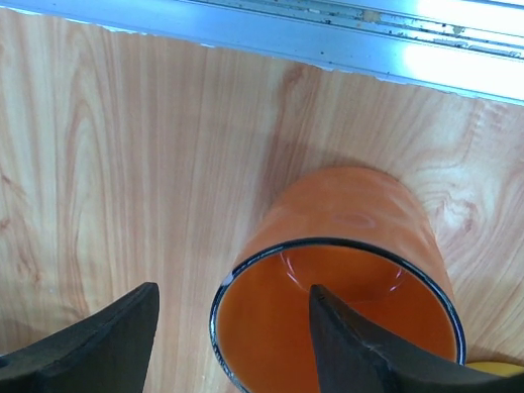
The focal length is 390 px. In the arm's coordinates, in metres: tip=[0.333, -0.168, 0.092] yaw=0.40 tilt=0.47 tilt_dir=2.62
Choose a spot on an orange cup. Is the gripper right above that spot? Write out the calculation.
Orange cup: pixel (345, 229)
Going straight down, the gripper lands at: (232, 291)
Offset right in the image ≈ 0.038 m
Offset up in the image ≈ 0.034 m
Image right, in the arm's axes = (cos(yaw), sin(yaw)) = (cos(0.40), sin(0.40)) = (0.921, 0.389)
Image up, in the arm's axes = (-sin(yaw), cos(yaw)) = (-0.389, 0.921)
Move = offset right · image right + offset up · image up = 0.038 · (0.921, 0.389) + 0.034 · (-0.389, 0.921) = (0.022, 0.046) m
New position = tip + move = (0.333, -0.168) + (0.022, 0.046) = (0.355, -0.122) m
Length of the move = √(0.022² + 0.046²) = 0.051 m
Lined up (within 0.02 m)? 0.051 ≥ 0.02, so no
